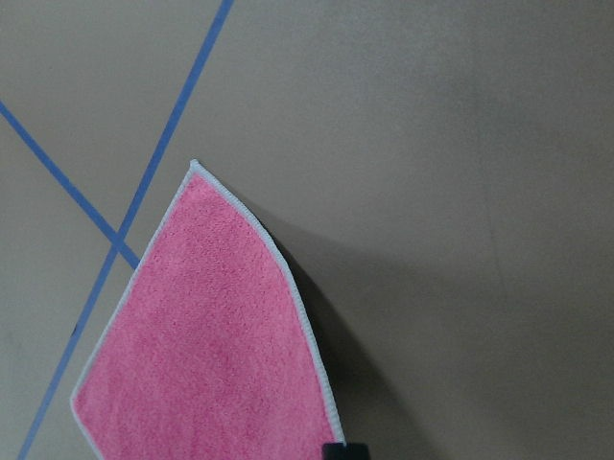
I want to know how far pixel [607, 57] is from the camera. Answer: Around 0.185 meters.
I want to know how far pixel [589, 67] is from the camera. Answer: Around 0.188 meters.
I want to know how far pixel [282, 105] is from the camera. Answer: Around 0.274 meters.
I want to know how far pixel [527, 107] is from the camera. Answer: Around 0.201 meters.
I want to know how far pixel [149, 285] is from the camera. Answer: Around 0.324 meters.
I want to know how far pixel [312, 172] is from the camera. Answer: Around 0.261 meters.
